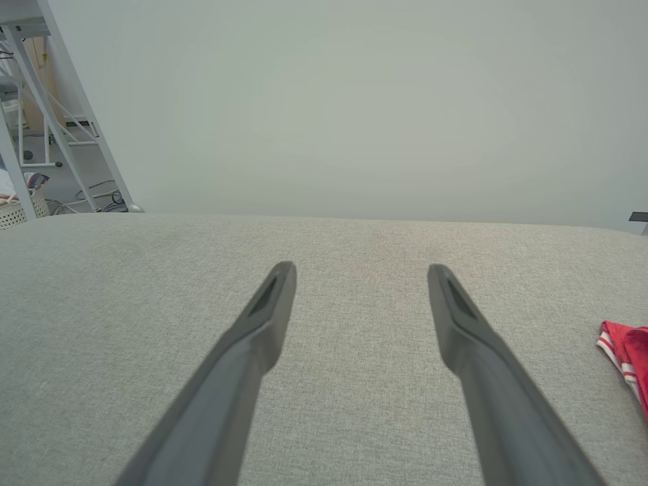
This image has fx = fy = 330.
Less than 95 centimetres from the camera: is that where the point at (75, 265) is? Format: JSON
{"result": true}
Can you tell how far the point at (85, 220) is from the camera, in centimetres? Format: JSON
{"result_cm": 58.5}
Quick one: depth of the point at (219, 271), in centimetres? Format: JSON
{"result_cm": 39.9}
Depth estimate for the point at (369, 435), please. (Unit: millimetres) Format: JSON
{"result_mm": 230}
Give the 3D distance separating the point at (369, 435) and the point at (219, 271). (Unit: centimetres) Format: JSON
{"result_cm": 25.1}
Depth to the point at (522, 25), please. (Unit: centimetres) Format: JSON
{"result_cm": 47.3}
